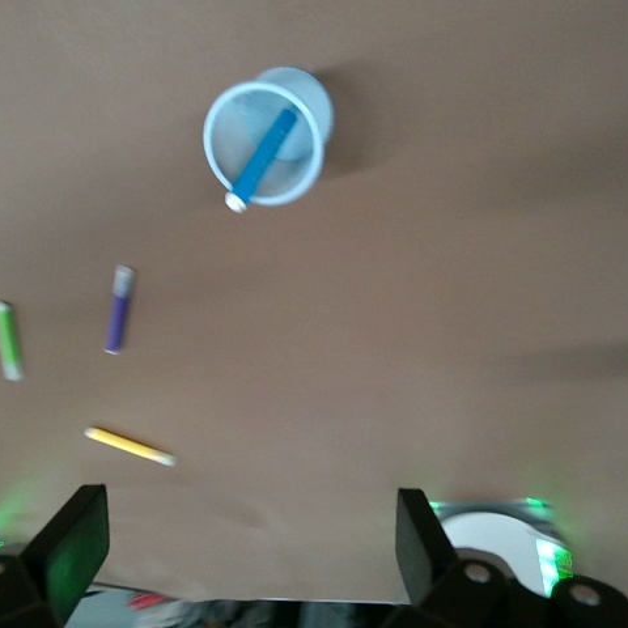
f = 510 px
Right now, the blue marker at (x=237, y=199) is twenty-seven centimetres from the gripper tips.
